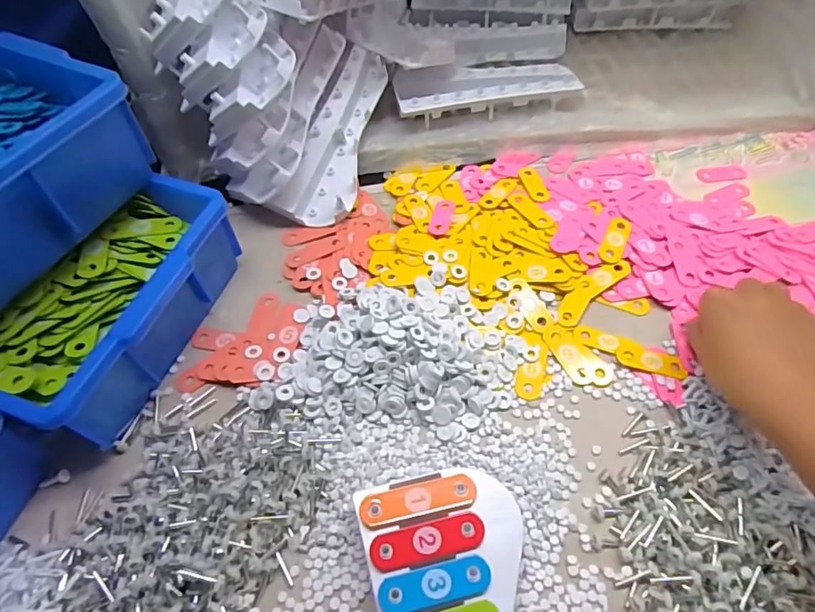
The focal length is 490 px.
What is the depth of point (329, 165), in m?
0.560
